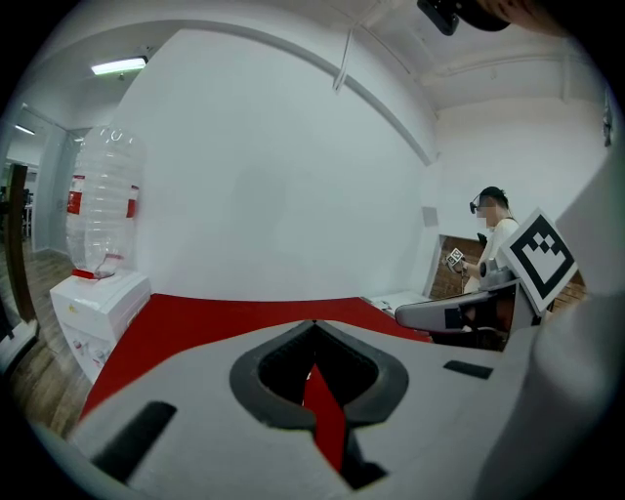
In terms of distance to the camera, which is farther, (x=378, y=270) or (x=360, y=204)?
(x=378, y=270)

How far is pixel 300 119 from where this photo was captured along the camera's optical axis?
60.1 cm

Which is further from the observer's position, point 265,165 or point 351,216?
point 351,216

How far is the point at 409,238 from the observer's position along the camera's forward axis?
1.285 m

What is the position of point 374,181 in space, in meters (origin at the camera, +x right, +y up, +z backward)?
(0.418, 0.467, -0.916)

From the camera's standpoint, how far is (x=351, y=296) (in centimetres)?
98.8

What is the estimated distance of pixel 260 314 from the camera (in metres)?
0.570

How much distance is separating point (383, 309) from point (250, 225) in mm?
938

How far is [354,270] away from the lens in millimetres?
961

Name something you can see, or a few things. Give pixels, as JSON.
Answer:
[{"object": "person", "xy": [494, 239]}]

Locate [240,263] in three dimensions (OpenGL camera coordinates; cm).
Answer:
(-31.7, -6.1, -60.4)

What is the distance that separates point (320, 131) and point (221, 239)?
2.417 ft

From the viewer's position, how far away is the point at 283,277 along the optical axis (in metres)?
0.717

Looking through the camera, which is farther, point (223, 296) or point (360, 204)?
point (360, 204)

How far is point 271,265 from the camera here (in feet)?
2.223

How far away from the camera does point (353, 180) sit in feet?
2.698

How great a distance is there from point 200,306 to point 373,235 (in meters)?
1.066

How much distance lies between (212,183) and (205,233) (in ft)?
0.674
